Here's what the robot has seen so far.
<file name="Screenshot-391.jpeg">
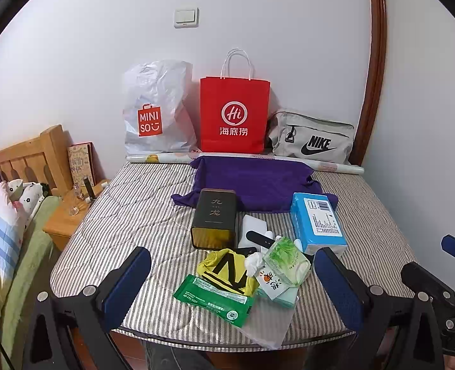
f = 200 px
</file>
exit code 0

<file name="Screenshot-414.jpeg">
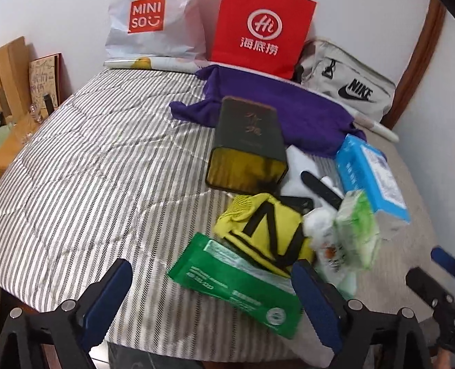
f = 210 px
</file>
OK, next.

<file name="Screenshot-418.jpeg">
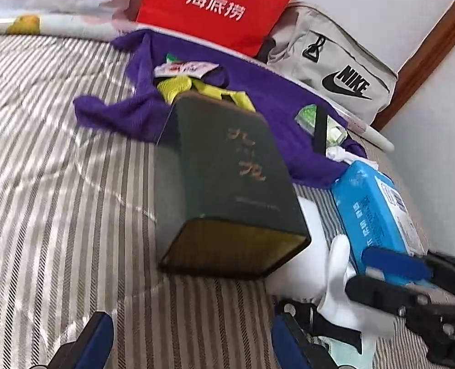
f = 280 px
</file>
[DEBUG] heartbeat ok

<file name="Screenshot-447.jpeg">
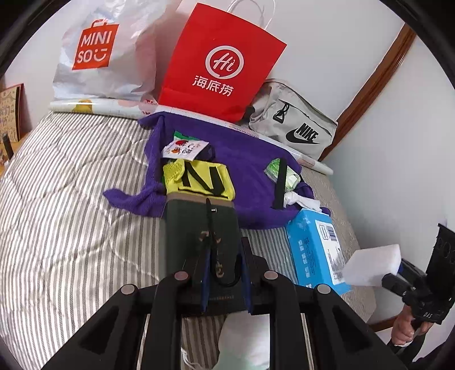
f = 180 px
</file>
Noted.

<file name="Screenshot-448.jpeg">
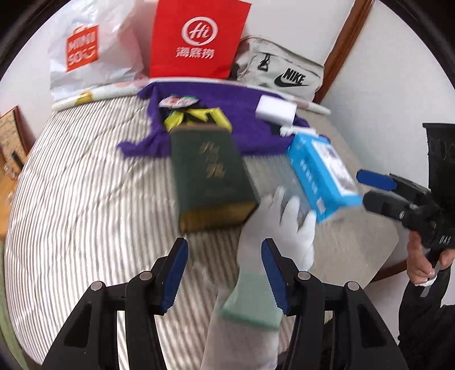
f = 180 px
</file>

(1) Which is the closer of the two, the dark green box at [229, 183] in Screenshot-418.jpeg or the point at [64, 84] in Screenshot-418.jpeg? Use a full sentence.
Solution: When the dark green box at [229, 183] in Screenshot-418.jpeg and the point at [64, 84] in Screenshot-418.jpeg are compared by distance to the camera, the closer is the dark green box at [229, 183] in Screenshot-418.jpeg.
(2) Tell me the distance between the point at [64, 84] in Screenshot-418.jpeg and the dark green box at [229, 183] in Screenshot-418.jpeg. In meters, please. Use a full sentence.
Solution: The direct distance between the point at [64, 84] in Screenshot-418.jpeg and the dark green box at [229, 183] in Screenshot-418.jpeg works out to 0.220 m.
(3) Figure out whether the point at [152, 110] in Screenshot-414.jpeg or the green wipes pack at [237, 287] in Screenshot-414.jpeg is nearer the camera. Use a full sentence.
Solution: Measured from the camera, the closer of the green wipes pack at [237, 287] in Screenshot-414.jpeg and the point at [152, 110] in Screenshot-414.jpeg is the green wipes pack at [237, 287] in Screenshot-414.jpeg.
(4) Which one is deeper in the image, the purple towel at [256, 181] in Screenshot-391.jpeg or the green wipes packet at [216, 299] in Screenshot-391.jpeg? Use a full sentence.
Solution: Between the purple towel at [256, 181] in Screenshot-391.jpeg and the green wipes packet at [216, 299] in Screenshot-391.jpeg, the one that lies farther from the camera is the purple towel.
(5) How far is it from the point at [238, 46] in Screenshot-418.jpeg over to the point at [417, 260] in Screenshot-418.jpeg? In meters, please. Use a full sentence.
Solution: In the real scene, the point at [238, 46] in Screenshot-418.jpeg and the point at [417, 260] in Screenshot-418.jpeg are separated by 0.445 m, point to point.
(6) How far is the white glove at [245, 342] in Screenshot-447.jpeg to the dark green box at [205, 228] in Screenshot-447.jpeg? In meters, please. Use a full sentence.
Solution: Going straight from the white glove at [245, 342] in Screenshot-447.jpeg to the dark green box at [205, 228] in Screenshot-447.jpeg covers 0.156 m.
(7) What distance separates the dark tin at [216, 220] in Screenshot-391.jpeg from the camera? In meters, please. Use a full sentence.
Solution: Relative to the camera, the dark tin at [216, 220] in Screenshot-391.jpeg sits at a depth of 0.349 m.
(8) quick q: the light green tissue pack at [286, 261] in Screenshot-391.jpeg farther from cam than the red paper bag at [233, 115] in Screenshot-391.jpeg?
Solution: no
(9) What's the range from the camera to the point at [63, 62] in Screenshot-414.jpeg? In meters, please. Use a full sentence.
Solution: The distance from the camera to the point at [63, 62] in Screenshot-414.jpeg comes out to 0.500 m.
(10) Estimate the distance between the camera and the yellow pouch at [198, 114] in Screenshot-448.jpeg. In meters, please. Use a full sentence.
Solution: Looking through the camera, the yellow pouch at [198, 114] in Screenshot-448.jpeg is about 0.283 m away.
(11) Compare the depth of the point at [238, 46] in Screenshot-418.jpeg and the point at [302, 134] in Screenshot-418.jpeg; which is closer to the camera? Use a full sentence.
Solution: Looking at the point at [238, 46] in Screenshot-418.jpeg and the point at [302, 134] in Screenshot-418.jpeg, the camera sits closer to the point at [302, 134] in Screenshot-418.jpeg.
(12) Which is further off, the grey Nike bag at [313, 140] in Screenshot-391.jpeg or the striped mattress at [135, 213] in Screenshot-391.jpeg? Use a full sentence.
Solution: Checking the grey Nike bag at [313, 140] in Screenshot-391.jpeg against the striped mattress at [135, 213] in Screenshot-391.jpeg, the farther from the camera turns out to be the grey Nike bag.
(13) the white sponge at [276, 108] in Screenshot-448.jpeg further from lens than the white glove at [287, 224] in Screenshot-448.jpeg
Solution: yes
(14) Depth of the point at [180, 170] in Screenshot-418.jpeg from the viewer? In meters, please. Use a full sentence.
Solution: The distance between the lens and the point at [180, 170] in Screenshot-418.jpeg is 0.152 m.
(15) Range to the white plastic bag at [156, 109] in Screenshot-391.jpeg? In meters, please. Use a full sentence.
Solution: In camera coordinates, the white plastic bag at [156, 109] in Screenshot-391.jpeg has a depth of 0.551 m.
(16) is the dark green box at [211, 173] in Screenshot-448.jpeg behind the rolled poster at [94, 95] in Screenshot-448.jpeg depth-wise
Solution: no
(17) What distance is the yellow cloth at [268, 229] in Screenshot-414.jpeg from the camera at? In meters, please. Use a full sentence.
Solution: The estimated depth of the yellow cloth at [268, 229] in Screenshot-414.jpeg from the camera is 0.210 m.
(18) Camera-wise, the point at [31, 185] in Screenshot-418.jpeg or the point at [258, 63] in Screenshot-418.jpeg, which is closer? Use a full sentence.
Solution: Out of the point at [31, 185] in Screenshot-418.jpeg and the point at [258, 63] in Screenshot-418.jpeg, closest to the camera is the point at [31, 185] in Screenshot-418.jpeg.
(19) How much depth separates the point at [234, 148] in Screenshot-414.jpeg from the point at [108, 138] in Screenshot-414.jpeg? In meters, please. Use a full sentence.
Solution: The distance from the camera to the point at [108, 138] in Screenshot-414.jpeg exceeds that to the point at [234, 148] in Screenshot-414.jpeg by 0.063 m.
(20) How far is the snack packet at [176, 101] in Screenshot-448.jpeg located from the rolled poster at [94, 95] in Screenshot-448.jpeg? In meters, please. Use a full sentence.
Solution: The 3D distance between the snack packet at [176, 101] in Screenshot-448.jpeg and the rolled poster at [94, 95] in Screenshot-448.jpeg comes to 0.211 m.
